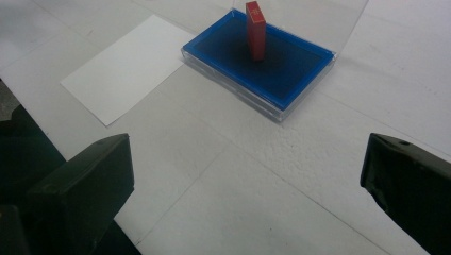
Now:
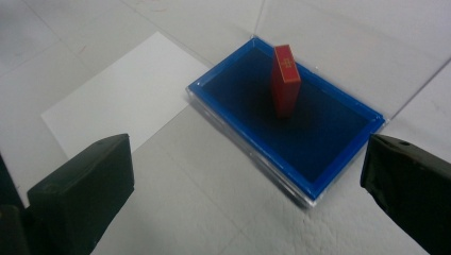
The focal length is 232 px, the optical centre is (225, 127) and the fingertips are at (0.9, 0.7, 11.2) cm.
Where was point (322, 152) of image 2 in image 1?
[288, 79]
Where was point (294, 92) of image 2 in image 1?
[262, 32]
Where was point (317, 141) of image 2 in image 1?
[284, 73]
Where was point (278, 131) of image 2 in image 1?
[254, 69]
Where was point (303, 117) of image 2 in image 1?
[273, 59]
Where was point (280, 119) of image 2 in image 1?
[255, 62]
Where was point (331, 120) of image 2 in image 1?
[294, 59]
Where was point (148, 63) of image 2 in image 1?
[147, 37]
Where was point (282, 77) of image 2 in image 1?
[252, 20]
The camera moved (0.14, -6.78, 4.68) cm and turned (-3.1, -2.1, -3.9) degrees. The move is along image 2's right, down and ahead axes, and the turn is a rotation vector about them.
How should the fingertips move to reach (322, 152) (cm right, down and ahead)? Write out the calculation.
Match in image 1: (288, 79)
Lens distortion: small
Corrected for the turn = (288, 79) rotated by (3.1, 2.1, 3.9) degrees = (302, 70)
Shift in y = 70 − 152 = -82 px
Pixels from centre = 70 − 127 = -57 px
Depth = (focal length × move down − pixels from centre × move ahead) ÷ shift = (232 × (-6.78) − (-57) × 4.68) ÷ (-82) = (-1572.96 − (-266.76)) ÷ (-82) = -1306.2 ÷ (-82) = 15.9 cm
Right of the camera = (x − centre x) × depth ÷ focal length = (322 − 225) × 15.9 ÷ 232 = 6.6 cm
Down from the camera = (y − centre y) × depth ÷ focal length = (152 − 127) × 15.9 ÷ 232 = 1.7 cm
Offset = (right, down, depth) − fingertips = (6.6, 1.7, 15.9) − (0.9, 0.7, 11.2) = (5.7, 1.0, 4.7) cm
Would closing now pinch that exact spot? no
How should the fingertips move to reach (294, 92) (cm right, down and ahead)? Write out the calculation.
Match in image 1: (262, 32)
Lens distortion: small
Corrected for the turn = (262, 32) rotated by (3.1, 2.1, 3.9) degrees = (279, 19)
Shift in y = 19 − 92 = -73 px
Pixels from centre = 19 − 127 = -108 px
Depth = (focal length × move down − pixels from centre × move ahead) ÷ shift = (232 × (-6.78) − (-108) × 4.68) ÷ (-73) = (-1572.96 − (-505.44)) ÷ (-73) = -1067.52 ÷ (-73) = 14.6 cm
Right of the camera = (x − centre x) × depth ÷ focal length = (294 − 225) × 14.6 ÷ 232 = 4.3 cm
Down from the camera = (y − centre y) × depth ÷ focal length = (92 − 127) × 14.6 ÷ 232 = -2.2 cm
Offset = (right, down, depth) − fingertips = (4.3, -2.2, 14.6) − (0.9, 0.7, 11.2) = (3.4, -2.9, 3.4) cm
Would closing now pinch that exact spot? no
